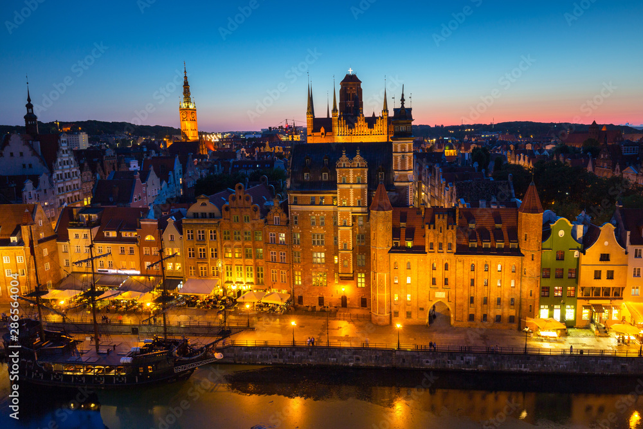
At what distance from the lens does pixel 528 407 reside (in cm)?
3962

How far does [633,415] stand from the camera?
125ft

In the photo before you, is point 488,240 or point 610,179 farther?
point 610,179

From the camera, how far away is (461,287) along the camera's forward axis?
47.6 m

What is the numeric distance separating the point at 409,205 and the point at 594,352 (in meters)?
23.5

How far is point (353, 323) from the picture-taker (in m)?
50.0

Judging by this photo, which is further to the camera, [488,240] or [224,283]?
[224,283]

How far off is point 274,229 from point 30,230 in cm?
2784

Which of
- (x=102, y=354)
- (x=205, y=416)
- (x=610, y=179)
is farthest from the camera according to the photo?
(x=610, y=179)

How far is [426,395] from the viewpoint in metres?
41.7

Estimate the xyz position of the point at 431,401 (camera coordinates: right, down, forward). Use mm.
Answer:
(9536, 16276, 40812)

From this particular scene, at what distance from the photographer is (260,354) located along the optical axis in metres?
46.4

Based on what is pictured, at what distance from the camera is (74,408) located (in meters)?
42.2

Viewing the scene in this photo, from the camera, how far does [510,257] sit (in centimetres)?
4625

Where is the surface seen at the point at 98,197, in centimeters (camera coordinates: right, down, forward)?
(-3747, -291, 7869)

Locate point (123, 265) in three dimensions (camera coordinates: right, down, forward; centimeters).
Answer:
(-2502, 651, 5938)

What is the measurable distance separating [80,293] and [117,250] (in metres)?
6.82

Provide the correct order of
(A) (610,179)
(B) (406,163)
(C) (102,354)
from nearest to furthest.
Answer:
(C) (102,354) < (B) (406,163) < (A) (610,179)

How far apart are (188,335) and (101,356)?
837cm

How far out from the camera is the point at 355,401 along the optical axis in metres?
40.8

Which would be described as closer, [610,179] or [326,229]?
[326,229]

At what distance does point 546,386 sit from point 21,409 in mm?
46723

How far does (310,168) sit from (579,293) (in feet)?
101
